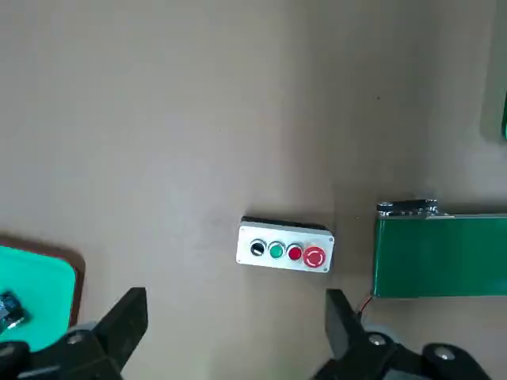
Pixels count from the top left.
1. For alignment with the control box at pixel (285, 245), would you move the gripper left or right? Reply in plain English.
The control box at pixel (285, 245) lies to the gripper's right.
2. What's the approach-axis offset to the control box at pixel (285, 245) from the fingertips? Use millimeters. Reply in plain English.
Counting only the direction the gripper points, the control box at pixel (285, 245) is ahead of the jaw tips by 382 mm.
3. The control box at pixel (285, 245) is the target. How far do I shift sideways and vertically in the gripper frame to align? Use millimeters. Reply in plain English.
To line the gripper up with the control box at pixel (285, 245) in its own frame, it should move 56 mm to the right and 88 mm down.
